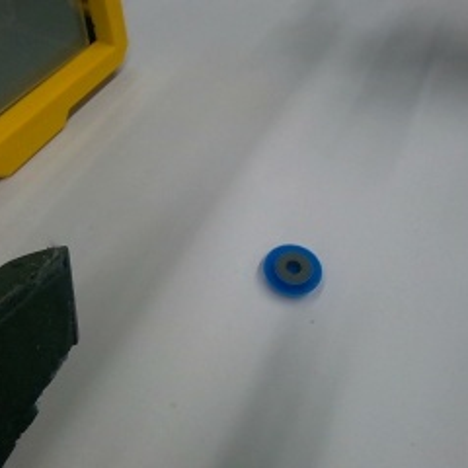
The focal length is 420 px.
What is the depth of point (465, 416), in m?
0.181
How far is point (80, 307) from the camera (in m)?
0.201
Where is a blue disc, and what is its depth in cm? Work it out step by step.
Position in the image: (291, 268)
Endpoints: (272, 250), (310, 289)
Size in pixels = √((310 - 272)² + (289 - 250)²) = 54 px
Real size ≈ 2.7 cm
Depth = focal length · real size / size in pixels = 420 · 2.7 / 54 = 21.0 cm
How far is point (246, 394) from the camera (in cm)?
18.2
